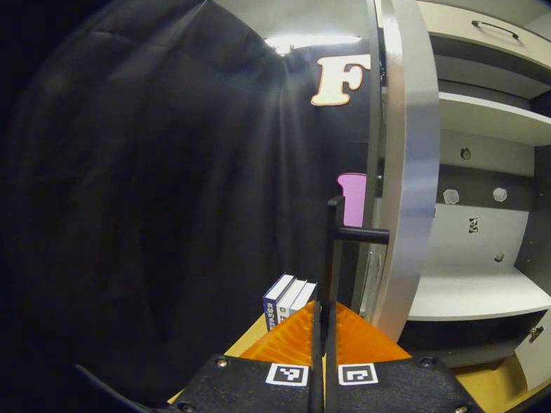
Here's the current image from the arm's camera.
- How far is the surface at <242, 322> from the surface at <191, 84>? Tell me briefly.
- Measured point to point, the surface at <242, 322> and the surface at <191, 84> are 103.6 cm apart.
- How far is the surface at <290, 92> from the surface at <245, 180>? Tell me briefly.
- Measured point to point, the surface at <290, 92> and the surface at <245, 180> are 40.4 cm apart.
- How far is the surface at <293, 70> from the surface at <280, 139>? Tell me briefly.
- Measured point to point, the surface at <293, 70> and the surface at <280, 139> are 33.4 cm apart.
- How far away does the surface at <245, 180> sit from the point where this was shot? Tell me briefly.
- The camera sees the surface at <245, 180> at a depth of 76.7 cm.
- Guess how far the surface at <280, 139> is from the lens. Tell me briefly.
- In camera coordinates, the surface at <280, 139> has a depth of 77.1 cm.
